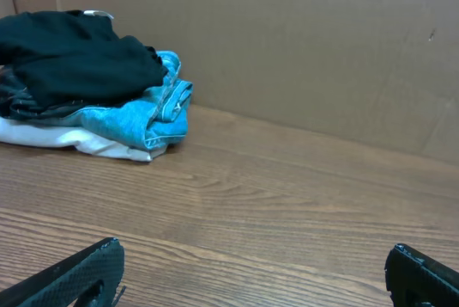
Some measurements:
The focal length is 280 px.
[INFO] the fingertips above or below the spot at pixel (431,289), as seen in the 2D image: Above
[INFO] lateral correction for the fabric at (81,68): Left 22.2 cm
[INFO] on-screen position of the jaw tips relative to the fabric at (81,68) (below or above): Below
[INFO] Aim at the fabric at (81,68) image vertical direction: Up
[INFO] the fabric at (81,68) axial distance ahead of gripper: 29.0 cm
